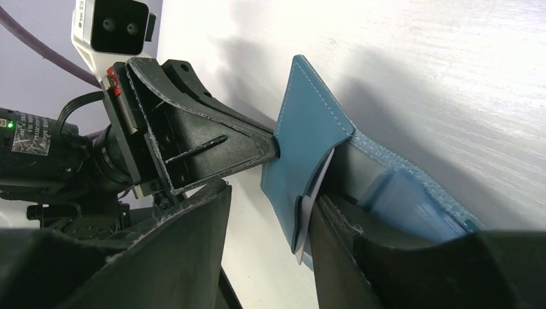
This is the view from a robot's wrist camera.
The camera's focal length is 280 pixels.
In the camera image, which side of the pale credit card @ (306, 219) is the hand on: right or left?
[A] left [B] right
[A]
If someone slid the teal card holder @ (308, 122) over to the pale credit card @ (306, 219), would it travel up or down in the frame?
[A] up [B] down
[B]
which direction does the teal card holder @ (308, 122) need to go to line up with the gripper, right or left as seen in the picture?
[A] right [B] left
[B]
